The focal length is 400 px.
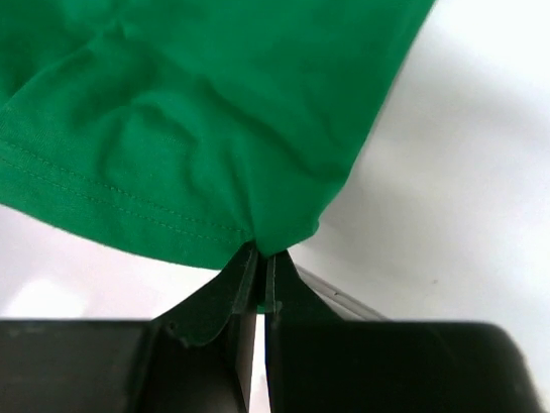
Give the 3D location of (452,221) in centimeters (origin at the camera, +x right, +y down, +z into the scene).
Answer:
(8.4, 0.7, 18.6)

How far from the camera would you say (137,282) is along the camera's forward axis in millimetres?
313

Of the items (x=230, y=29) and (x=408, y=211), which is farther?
(x=408, y=211)

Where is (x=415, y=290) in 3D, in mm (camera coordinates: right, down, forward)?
(77, 46, 215)

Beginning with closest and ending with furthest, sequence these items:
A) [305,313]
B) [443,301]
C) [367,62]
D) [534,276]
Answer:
[305,313] → [367,62] → [534,276] → [443,301]

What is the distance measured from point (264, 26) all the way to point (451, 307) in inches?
6.71

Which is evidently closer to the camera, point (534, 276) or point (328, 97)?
point (328, 97)

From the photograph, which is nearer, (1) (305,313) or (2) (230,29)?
(1) (305,313)

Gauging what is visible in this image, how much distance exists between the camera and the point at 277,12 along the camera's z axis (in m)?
0.148

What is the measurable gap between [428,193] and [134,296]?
24.9 centimetres

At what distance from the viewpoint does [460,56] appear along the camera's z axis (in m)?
0.148

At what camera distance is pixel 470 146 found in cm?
16.5

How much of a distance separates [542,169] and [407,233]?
6.5 cm

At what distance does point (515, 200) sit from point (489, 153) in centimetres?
2.5

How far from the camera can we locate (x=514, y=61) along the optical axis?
0.143 m

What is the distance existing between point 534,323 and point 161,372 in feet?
0.721

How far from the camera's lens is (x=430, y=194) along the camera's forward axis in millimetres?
183

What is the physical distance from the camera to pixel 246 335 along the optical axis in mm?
101

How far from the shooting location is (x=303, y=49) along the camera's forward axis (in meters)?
0.154

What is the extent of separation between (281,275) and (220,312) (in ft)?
0.094

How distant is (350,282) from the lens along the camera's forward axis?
229 millimetres

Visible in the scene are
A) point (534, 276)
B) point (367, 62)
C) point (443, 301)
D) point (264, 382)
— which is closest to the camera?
point (367, 62)

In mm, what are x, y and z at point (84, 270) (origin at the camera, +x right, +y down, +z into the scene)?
(-160, 54, 332)
